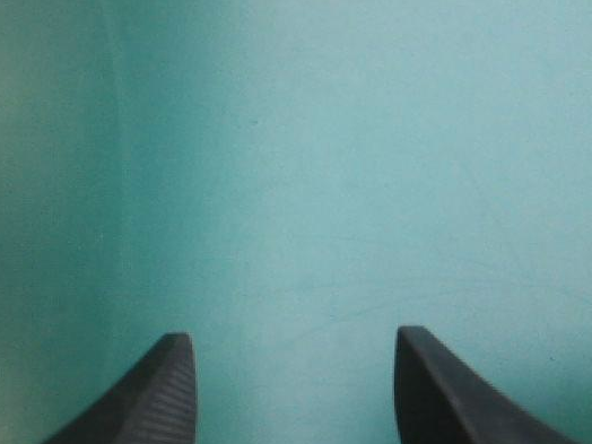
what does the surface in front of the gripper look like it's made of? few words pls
Smooth, lightly creased sheet material, maybe fabric or vinyl
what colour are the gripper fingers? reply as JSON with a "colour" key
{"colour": "black"}
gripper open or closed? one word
Open
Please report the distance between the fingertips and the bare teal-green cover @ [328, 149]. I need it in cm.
24.9
